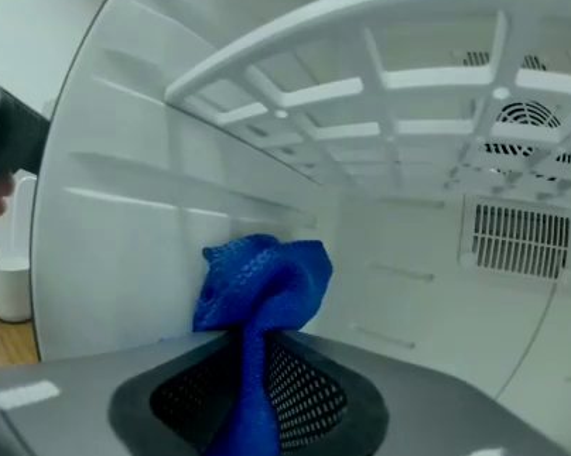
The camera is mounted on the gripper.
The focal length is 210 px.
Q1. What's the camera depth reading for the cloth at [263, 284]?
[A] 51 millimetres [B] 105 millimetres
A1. B

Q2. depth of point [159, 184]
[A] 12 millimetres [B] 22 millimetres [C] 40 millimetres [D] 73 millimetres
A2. D

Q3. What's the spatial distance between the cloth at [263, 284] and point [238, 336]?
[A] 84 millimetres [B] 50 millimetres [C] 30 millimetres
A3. C

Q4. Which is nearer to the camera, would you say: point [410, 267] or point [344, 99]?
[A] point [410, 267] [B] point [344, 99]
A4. B

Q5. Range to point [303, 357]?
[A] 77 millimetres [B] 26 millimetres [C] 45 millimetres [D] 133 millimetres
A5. A

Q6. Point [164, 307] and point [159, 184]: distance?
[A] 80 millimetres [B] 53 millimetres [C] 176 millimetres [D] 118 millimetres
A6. B

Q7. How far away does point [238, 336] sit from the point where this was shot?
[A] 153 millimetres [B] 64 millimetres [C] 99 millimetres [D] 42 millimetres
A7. C

